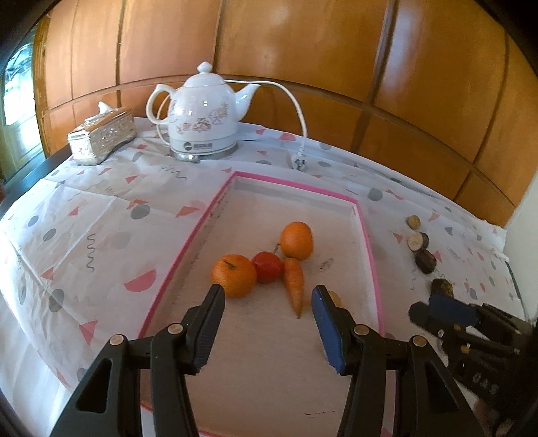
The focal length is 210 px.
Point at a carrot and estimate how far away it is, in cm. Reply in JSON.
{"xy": [294, 279], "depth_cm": 18.5}
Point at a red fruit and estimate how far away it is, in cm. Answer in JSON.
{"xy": [268, 264], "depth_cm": 18.6}
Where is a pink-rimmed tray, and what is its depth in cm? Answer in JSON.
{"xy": [268, 380], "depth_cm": 13.2}
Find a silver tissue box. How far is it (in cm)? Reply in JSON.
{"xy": [103, 132], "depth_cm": 32.0}
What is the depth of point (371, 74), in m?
0.31
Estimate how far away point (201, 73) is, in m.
0.29
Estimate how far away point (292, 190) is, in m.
0.29
